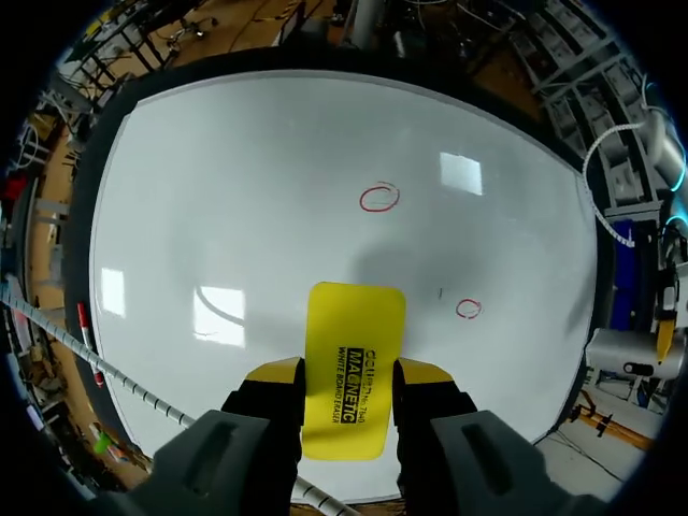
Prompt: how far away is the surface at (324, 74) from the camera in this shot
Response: 19.1 cm

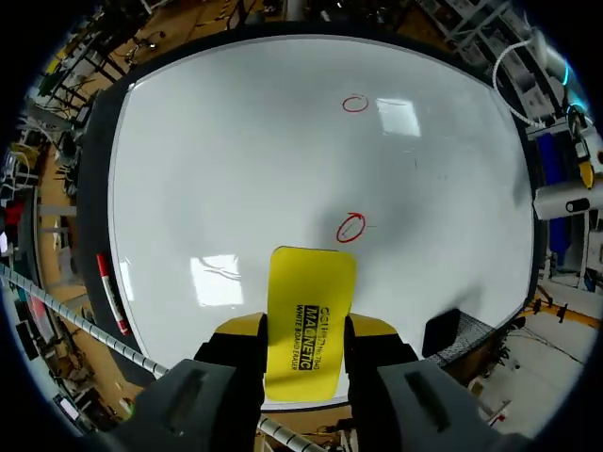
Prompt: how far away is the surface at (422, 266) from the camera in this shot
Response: 22.1 cm

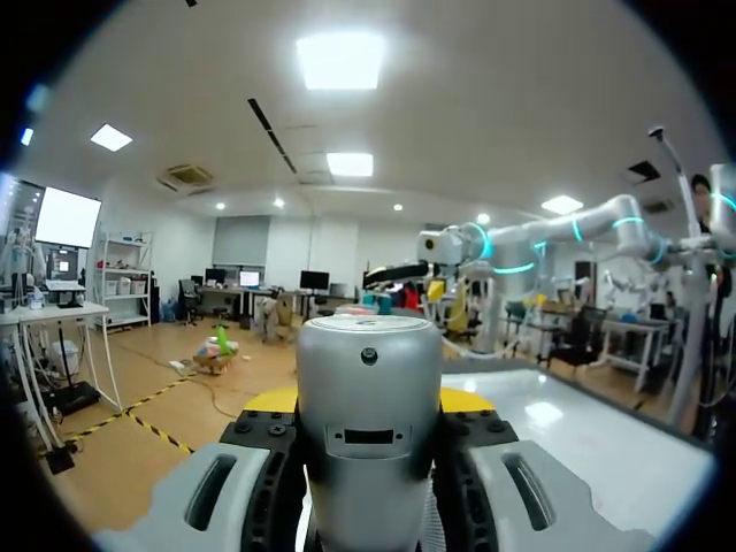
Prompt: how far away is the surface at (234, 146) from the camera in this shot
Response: 233.3 cm

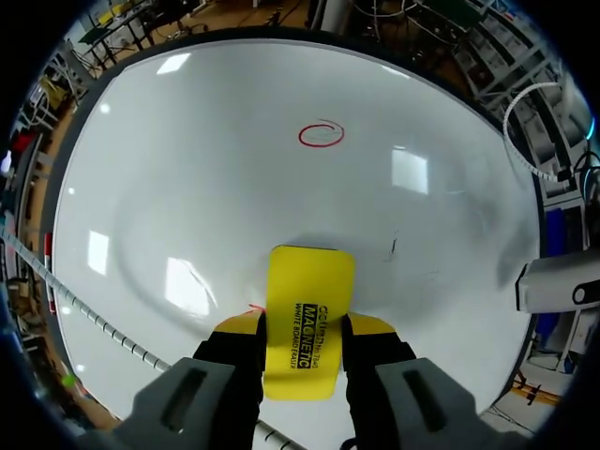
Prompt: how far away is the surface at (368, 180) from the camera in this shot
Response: 14.8 cm

